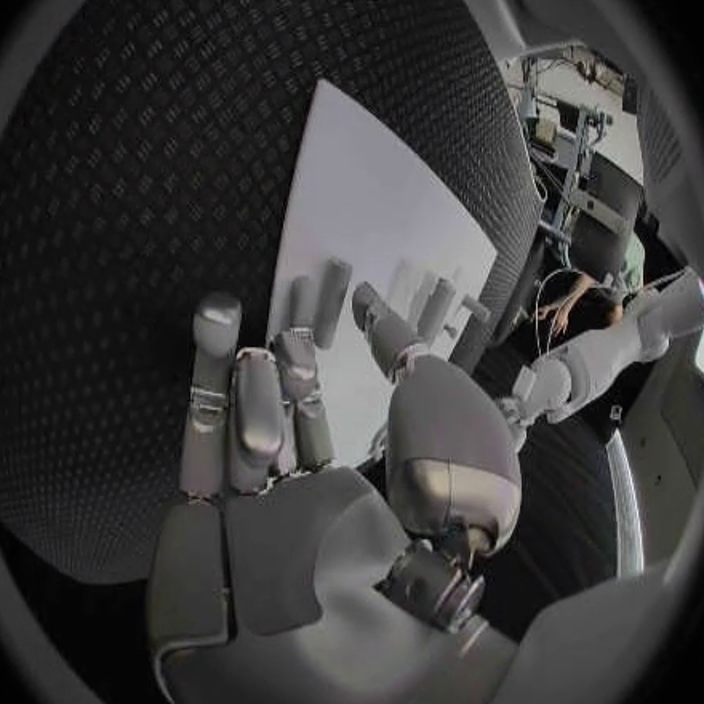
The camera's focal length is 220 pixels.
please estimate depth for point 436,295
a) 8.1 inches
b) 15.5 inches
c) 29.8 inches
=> a) 8.1 inches
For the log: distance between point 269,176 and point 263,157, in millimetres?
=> 9 millimetres.
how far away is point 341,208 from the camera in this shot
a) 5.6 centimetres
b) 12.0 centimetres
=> b) 12.0 centimetres
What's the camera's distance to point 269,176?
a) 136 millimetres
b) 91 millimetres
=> b) 91 millimetres
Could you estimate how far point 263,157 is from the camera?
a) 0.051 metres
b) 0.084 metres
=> b) 0.084 metres
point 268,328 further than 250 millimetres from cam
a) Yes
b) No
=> b) No
